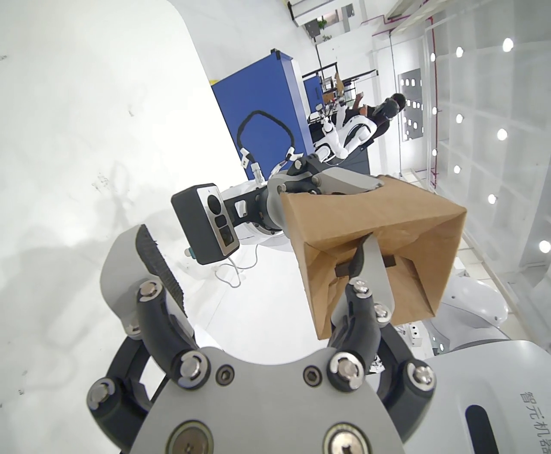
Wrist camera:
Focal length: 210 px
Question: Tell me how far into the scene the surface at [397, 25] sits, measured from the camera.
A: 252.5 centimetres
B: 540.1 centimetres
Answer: B

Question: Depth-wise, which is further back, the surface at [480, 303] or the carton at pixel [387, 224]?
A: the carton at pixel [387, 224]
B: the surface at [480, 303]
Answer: B

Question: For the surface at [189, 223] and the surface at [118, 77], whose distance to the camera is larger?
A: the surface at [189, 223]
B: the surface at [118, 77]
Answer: B

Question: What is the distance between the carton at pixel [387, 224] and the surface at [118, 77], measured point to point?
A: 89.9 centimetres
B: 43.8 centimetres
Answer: B

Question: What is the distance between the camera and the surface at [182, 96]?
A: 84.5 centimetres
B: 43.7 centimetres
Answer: B

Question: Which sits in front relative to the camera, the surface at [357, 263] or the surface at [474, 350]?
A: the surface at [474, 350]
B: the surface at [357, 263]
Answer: B

